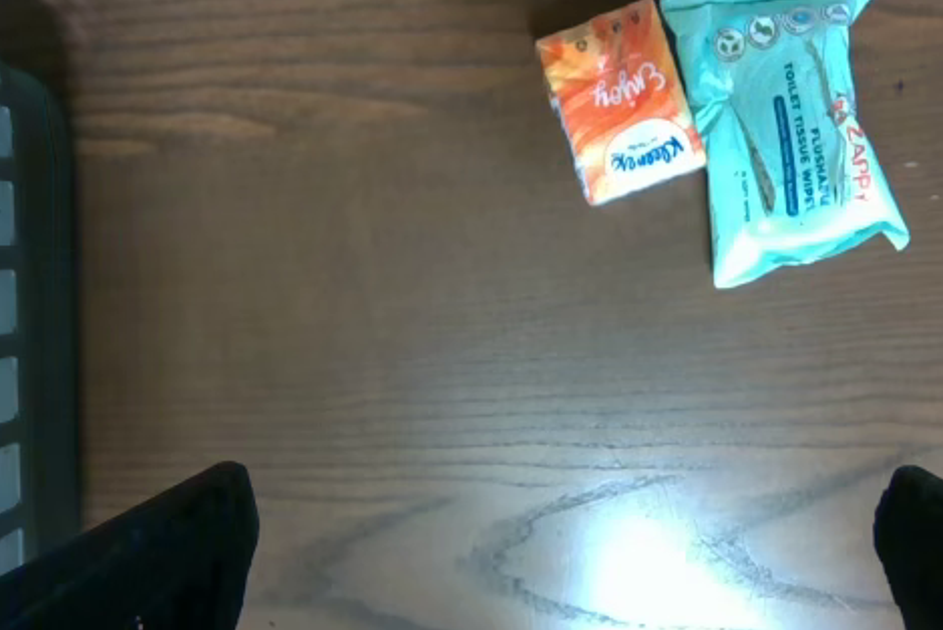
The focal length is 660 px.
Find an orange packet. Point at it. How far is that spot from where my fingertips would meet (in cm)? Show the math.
Where the fingertips would meet: pixel (555, 503), depth ≈ 9.5 cm
Orange packet: pixel (618, 95), depth ≈ 27.1 cm
Ahead = object depth − fingertip depth = 27.1 − 9.5 = 17.6 cm
Right of the fingertips ≈ 2.4 cm
Down from the fingertips ≈ -10.7 cm
Distance = √(ahead² + right² + down²) = √(17.6² + 2.4² + (-10.7)²) = 20.7 cm
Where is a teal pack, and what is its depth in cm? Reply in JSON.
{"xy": [801, 196], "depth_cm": 25.8}
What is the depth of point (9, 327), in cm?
27.0
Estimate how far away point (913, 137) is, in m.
0.29
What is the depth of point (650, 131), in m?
0.27
